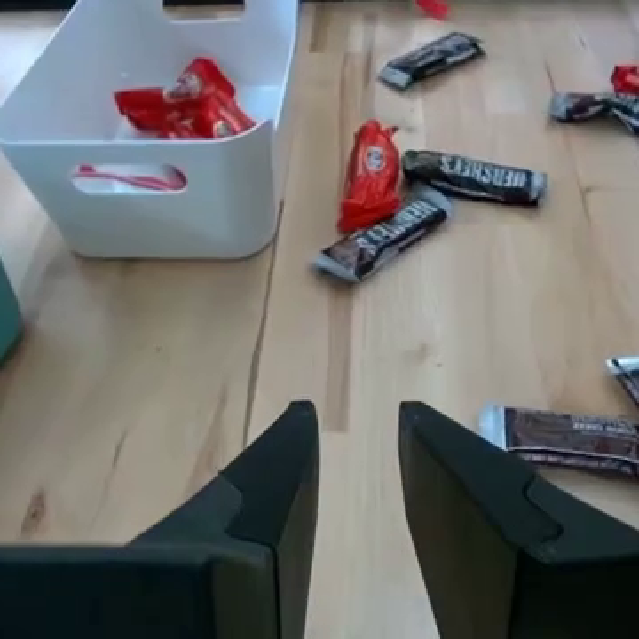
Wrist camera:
Is the red candy bar at (x=370, y=201) small enough across to fit a 0.012 meters opening?
no
From the camera, how far is the red candy bar at (x=370, y=201) (m)?
0.315 meters
